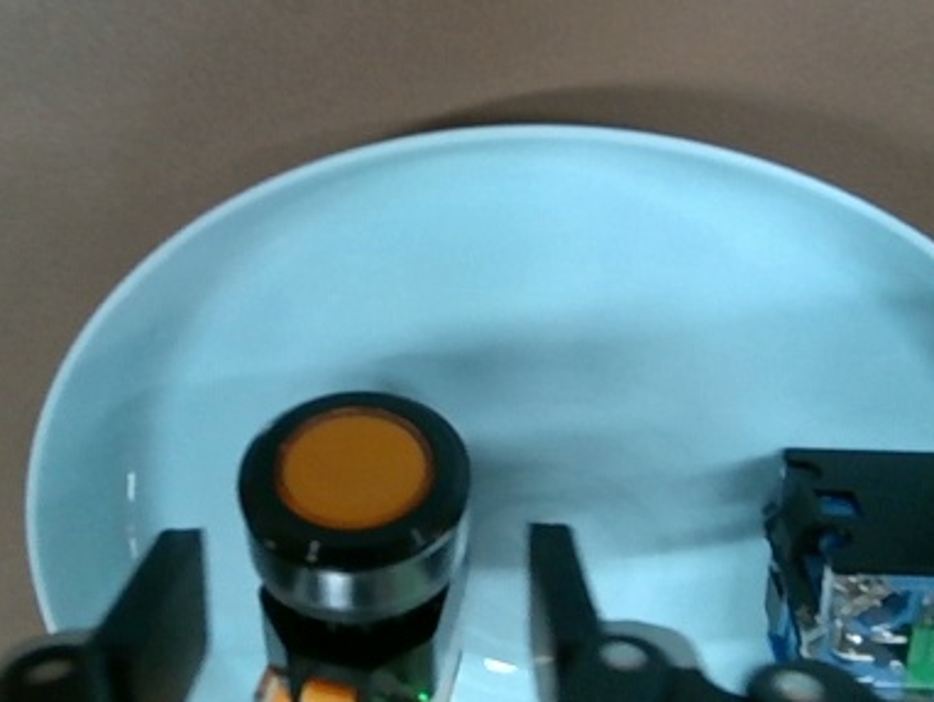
<question>In the end effector's frame, what displacement reaches the light blue plate at (634,314), in centimeters? A rough figure will do. Don't use digits.</question>
<answer>right four centimetres, up five centimetres, back zero centimetres</answer>
<question>Relative to the gripper, how far over to the left or right is the component at (913,583), in centimeters? A rough figure will do. Don't use digits.</question>
<answer>right eight centimetres</answer>
<question>depth from camera for the component at (913,583)
I need it in centimeters. A rough figure will do. Don't use digits.</question>
<answer>fourteen centimetres</answer>
